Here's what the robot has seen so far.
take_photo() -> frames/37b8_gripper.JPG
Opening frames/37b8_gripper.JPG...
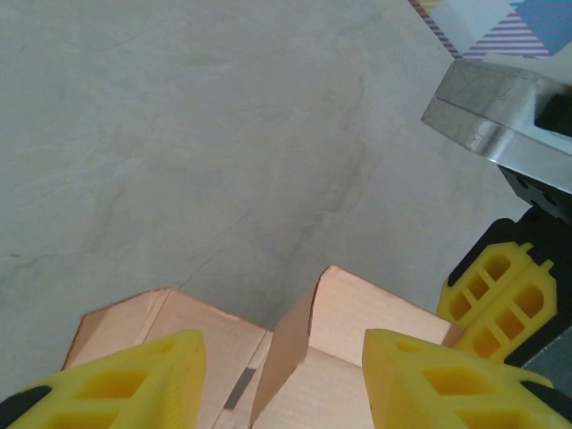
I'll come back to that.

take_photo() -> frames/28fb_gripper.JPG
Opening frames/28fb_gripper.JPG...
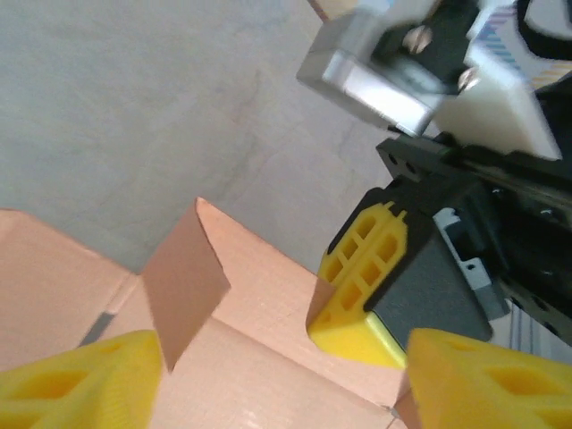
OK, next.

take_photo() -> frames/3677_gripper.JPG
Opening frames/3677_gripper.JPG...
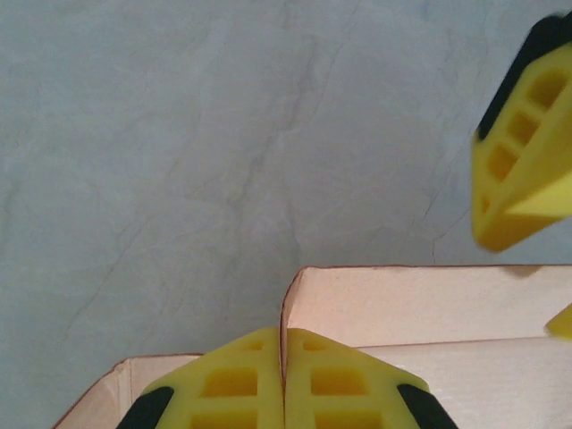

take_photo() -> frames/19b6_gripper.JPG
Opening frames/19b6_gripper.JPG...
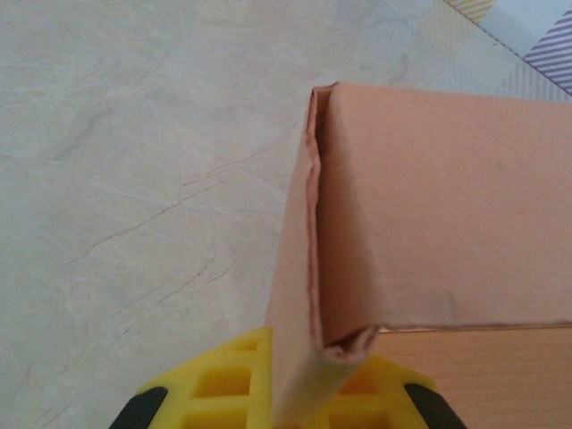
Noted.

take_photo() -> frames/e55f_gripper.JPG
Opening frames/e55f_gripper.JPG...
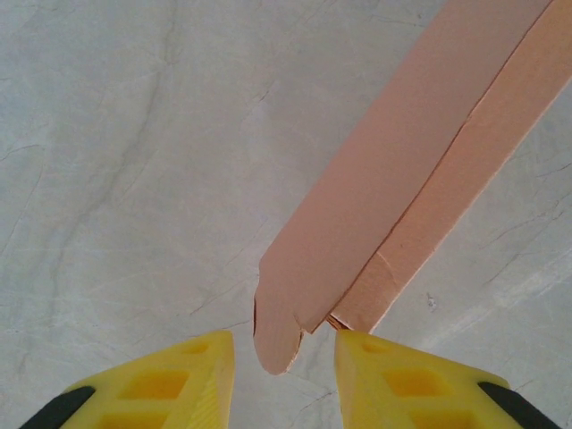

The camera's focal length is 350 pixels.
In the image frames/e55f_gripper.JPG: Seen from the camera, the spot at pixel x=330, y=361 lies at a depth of 230 millimeters.
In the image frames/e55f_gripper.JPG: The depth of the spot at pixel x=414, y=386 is 71 millimeters.
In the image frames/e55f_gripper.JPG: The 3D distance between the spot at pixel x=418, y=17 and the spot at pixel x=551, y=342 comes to 207 millimeters.
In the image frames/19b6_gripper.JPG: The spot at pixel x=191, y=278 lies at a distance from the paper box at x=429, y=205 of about 107 millimeters.
